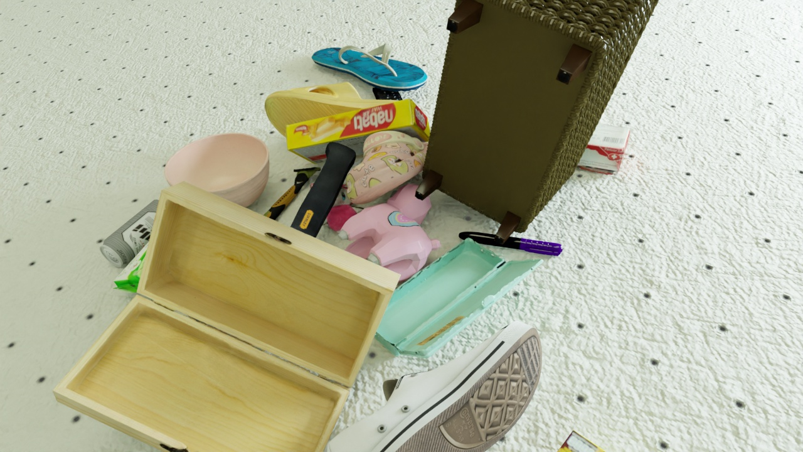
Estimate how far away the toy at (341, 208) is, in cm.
82.0
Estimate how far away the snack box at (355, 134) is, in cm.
86.2
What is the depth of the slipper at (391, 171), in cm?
80.4
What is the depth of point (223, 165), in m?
0.82
